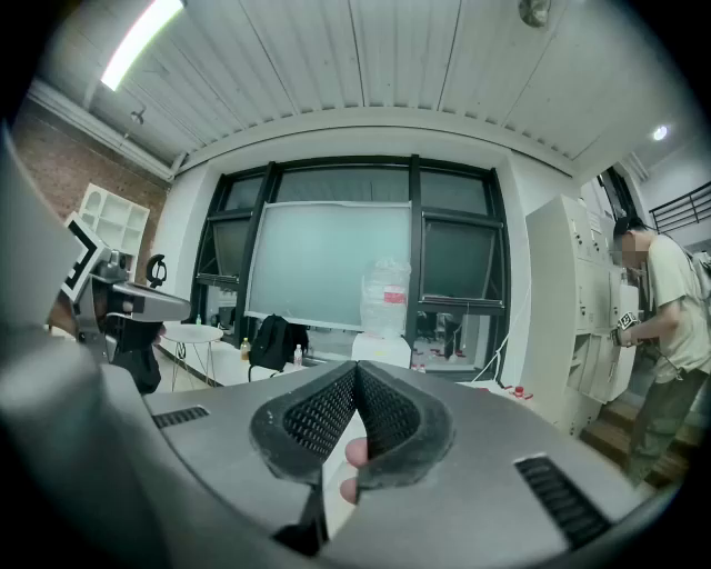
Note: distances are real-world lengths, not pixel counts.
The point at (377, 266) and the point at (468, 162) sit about 172 cm from each other.
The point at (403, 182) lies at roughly 163 cm from the camera.
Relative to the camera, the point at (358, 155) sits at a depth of 164 cm.
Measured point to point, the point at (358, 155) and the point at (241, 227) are 162 cm apart.
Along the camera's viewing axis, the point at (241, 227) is 179 cm out.
